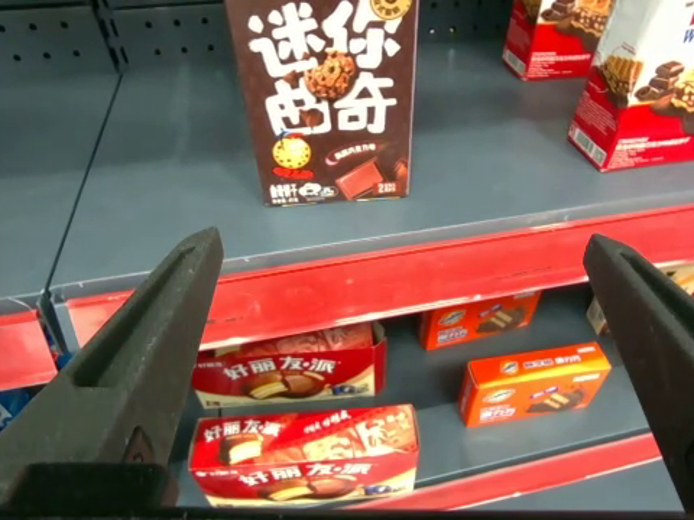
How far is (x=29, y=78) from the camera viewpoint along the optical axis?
0.448 metres

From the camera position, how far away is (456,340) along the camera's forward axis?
2.264ft

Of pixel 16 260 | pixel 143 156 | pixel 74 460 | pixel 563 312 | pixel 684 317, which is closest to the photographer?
pixel 74 460

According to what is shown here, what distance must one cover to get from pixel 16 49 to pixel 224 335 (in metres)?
0.367

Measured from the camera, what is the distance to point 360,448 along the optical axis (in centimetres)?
48.8

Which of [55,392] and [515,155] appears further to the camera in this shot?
[515,155]

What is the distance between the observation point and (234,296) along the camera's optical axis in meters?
0.260

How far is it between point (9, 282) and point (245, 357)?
0.343m

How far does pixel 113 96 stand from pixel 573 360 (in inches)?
22.61

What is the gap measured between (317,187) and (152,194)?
0.112 metres

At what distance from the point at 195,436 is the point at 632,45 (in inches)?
20.06

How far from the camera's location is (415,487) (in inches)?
22.28

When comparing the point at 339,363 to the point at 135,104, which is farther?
the point at 339,363

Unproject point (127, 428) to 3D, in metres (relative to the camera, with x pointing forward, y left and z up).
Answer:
(0.074, 0.033, -0.026)

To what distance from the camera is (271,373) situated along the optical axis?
60.7 centimetres

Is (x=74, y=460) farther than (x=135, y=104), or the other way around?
(x=135, y=104)

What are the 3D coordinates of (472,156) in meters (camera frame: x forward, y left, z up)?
(0.327, -0.089, 0.073)

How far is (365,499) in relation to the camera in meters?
0.548

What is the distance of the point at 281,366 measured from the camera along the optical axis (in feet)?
1.962

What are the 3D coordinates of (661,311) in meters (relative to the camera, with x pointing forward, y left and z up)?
(0.088, -0.061, -0.010)

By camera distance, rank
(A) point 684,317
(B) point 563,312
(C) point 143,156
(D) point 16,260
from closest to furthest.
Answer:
(A) point 684,317
(D) point 16,260
(C) point 143,156
(B) point 563,312

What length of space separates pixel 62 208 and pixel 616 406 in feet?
2.185

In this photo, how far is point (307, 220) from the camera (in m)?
0.286
